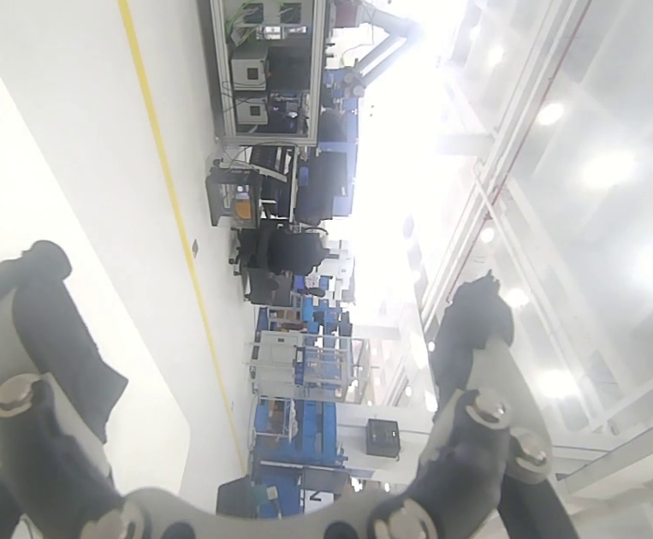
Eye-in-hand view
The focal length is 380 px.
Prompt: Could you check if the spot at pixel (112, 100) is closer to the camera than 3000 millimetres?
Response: Yes.

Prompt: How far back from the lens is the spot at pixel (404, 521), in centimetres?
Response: 6.7 centimetres.

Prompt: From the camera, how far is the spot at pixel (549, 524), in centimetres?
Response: 8.5 centimetres.

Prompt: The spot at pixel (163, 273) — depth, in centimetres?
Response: 223.9 centimetres.

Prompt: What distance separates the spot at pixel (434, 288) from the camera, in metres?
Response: 7.102 metres.

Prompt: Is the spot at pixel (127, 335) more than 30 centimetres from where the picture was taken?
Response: Yes.

